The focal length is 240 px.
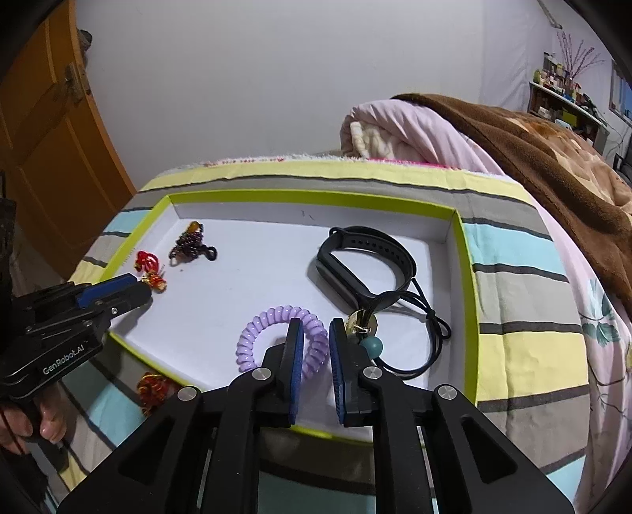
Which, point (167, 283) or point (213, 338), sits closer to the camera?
point (213, 338)

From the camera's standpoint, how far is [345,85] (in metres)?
0.929

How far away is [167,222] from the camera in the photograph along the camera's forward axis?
0.226 meters

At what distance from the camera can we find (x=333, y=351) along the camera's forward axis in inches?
3.95

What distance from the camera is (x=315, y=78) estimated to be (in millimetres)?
878

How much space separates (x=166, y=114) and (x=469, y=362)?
130.0cm

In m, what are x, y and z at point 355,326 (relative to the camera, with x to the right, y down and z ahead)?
(0.022, 0.032, 0.125)

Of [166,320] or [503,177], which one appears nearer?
[166,320]

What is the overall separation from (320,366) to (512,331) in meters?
0.127

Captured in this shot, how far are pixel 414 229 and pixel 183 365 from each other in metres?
0.189

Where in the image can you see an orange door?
[47,138]

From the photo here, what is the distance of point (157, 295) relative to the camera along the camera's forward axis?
0.567ft

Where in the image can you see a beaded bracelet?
(190,243)

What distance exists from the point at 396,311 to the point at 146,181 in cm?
141.0

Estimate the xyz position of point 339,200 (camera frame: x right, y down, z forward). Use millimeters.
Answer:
(19, -48, 176)

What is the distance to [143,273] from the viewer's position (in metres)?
0.186

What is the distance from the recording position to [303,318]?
13.9 centimetres

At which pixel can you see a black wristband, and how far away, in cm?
[363,261], 16.9 cm

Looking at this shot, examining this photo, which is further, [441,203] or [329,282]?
[441,203]

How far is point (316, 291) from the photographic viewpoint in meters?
0.158

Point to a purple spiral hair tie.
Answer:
(261, 328)
